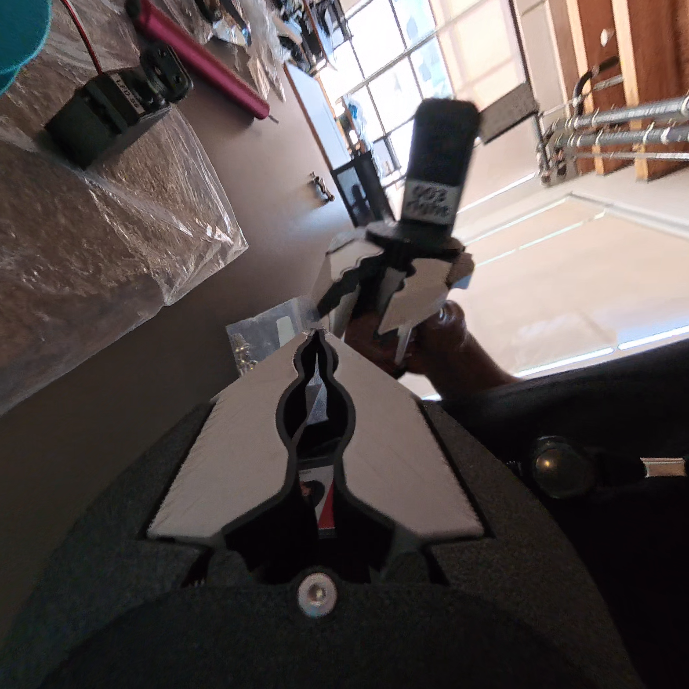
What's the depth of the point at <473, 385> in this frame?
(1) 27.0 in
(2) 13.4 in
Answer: 2
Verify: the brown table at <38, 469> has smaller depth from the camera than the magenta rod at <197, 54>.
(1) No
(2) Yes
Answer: 2
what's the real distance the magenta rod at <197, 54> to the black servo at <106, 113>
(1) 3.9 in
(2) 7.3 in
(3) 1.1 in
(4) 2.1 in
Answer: 2
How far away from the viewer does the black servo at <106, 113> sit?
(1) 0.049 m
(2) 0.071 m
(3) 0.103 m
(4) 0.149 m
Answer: 4
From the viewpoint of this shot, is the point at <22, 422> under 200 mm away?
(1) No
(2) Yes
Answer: 2
